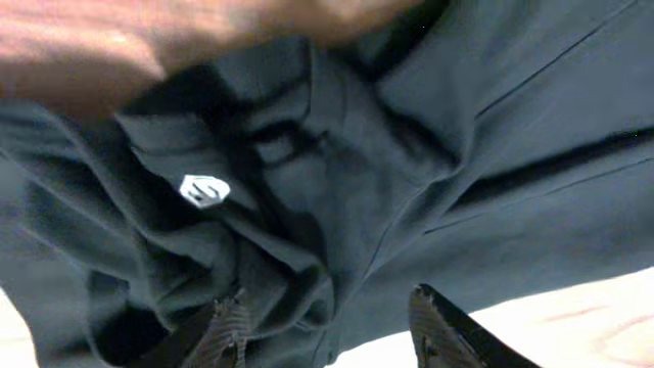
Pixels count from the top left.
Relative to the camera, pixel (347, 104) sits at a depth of 15.4 centimeters.
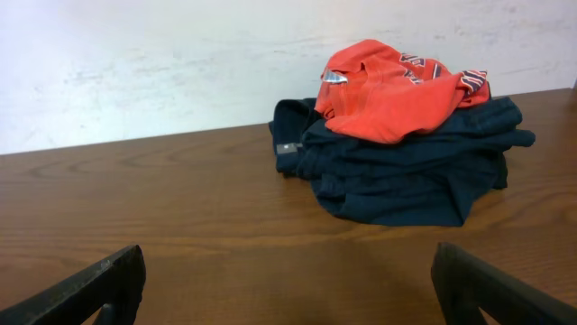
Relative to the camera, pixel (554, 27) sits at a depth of 52.4 centimeters.
